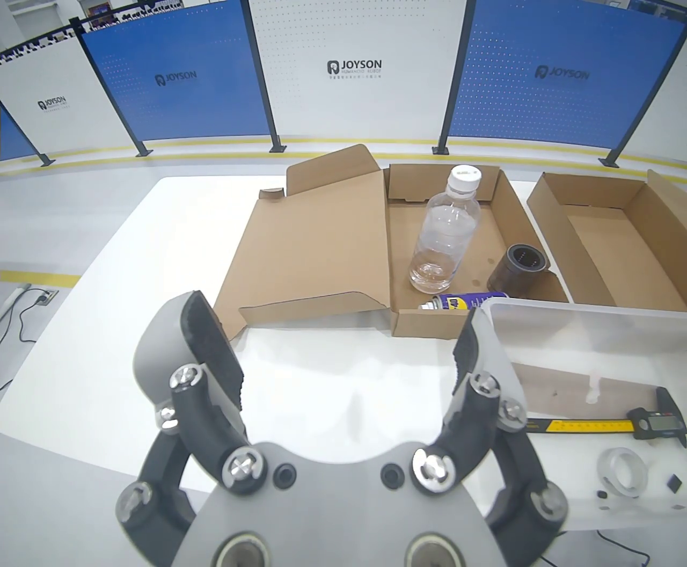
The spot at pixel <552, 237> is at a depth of 16.5 inches.
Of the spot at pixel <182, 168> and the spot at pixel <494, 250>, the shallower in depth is the spot at pixel <494, 250>.
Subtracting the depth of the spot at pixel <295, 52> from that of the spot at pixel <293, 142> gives 22.1 inches.
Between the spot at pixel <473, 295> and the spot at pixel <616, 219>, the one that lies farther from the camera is the spot at pixel <616, 219>.
